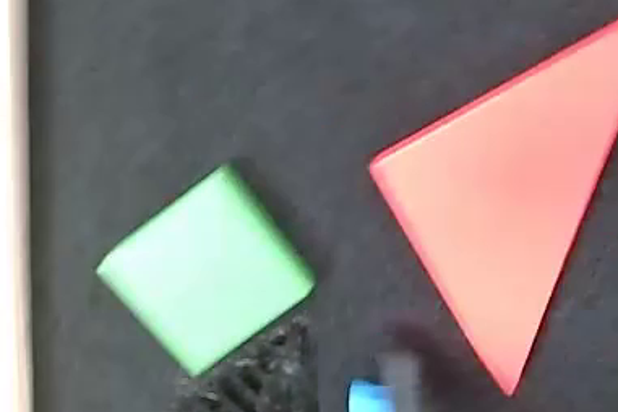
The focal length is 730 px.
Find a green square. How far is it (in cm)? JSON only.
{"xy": [205, 268], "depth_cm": 16.9}
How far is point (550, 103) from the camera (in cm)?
16.5
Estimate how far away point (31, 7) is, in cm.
15.9
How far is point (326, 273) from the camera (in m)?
0.181
